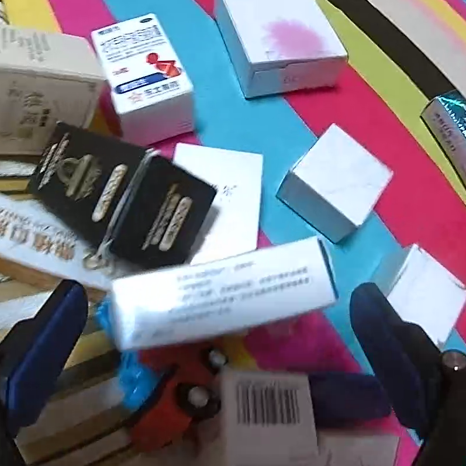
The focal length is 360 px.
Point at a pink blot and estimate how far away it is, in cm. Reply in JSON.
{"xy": [279, 35], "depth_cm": 20.3}
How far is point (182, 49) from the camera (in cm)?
23.8
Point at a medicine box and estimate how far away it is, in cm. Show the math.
Position in the image: (144, 76)
Edges: (110, 91), (183, 68)
Apparent span = √((183 − 110)² + (91 − 68)²) = 77 px
Real span ≈ 3.9 cm
Depth = focal length × real span ÷ apparent span = 360 × 3.9 ÷ 77 = 18.2 cm
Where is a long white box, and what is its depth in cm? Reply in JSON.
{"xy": [223, 293], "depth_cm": 10.7}
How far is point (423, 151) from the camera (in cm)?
21.9
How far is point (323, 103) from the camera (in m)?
0.227
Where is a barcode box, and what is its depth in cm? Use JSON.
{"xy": [267, 451], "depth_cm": 9.8}
